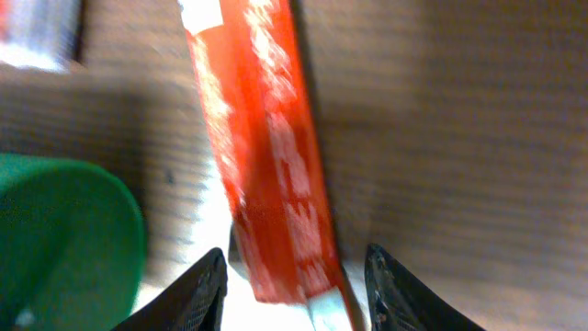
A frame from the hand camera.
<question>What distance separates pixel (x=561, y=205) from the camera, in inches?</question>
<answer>~3.3 in</answer>
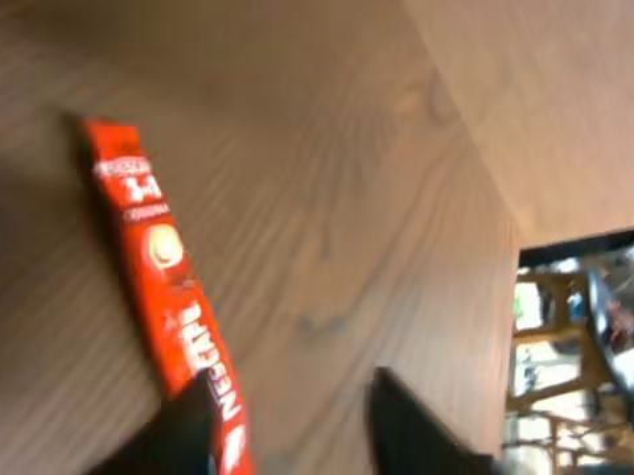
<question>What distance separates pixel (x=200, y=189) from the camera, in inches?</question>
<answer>~7.7 in</answer>
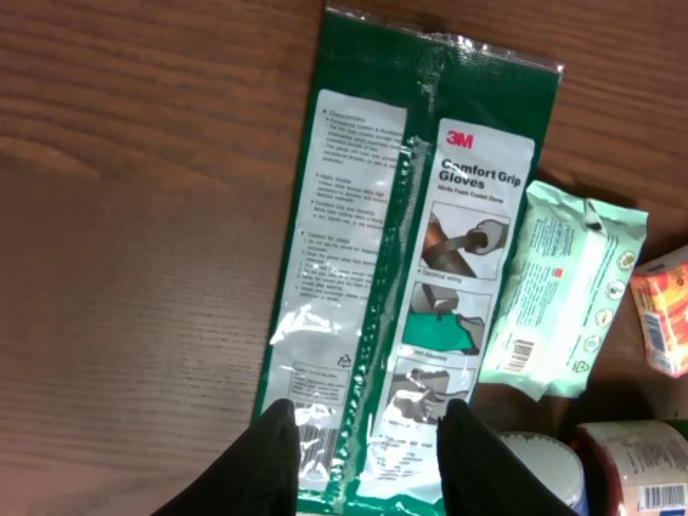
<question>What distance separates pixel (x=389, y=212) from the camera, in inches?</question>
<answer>~10.6 in</answer>
